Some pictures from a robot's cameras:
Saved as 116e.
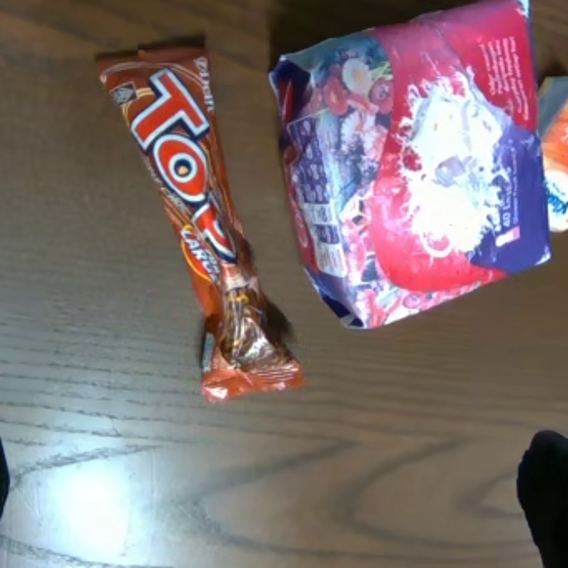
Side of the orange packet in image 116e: left.
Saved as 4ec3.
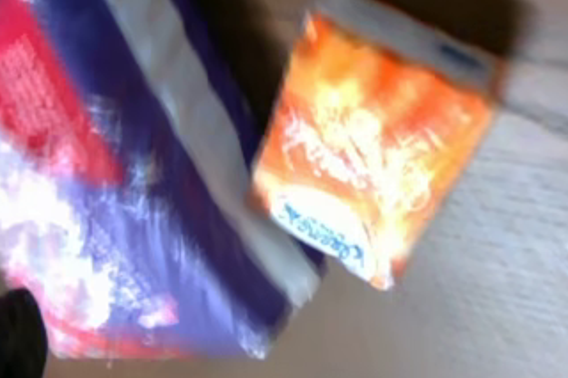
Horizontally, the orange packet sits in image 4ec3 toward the right.
